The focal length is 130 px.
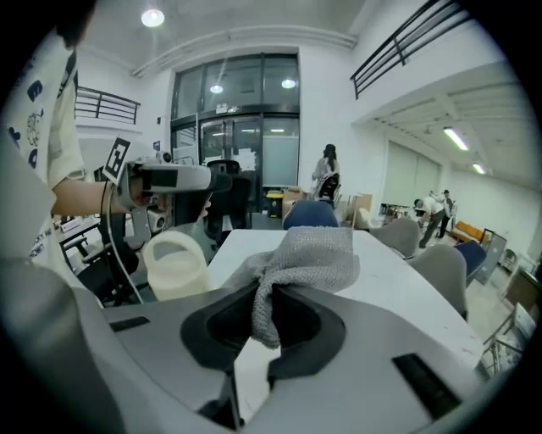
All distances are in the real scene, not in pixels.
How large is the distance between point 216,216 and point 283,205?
1658 mm

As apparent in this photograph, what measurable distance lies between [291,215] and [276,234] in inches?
17.60

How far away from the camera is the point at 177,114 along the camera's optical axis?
246.9 cm

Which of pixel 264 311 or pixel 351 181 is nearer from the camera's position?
pixel 264 311

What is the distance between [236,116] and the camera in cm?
259.6

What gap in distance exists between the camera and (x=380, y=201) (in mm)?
2795

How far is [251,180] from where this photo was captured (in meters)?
1.124

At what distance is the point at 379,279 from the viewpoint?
0.931ft

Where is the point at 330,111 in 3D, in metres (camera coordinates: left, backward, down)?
(-1.411, -2.198, -2.443)

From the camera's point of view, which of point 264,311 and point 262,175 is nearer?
point 264,311

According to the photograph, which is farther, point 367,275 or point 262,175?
point 262,175

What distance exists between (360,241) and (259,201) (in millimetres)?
2947

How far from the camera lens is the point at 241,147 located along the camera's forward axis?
2.891m

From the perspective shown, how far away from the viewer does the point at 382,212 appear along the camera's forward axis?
302.5 centimetres

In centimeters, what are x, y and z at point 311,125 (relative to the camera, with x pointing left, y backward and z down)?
(-95.7, -238.5, -208.5)

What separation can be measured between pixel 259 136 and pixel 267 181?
3.677ft

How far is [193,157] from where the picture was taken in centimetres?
292.2

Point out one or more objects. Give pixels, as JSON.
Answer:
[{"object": "cloth", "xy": [309, 255]}]
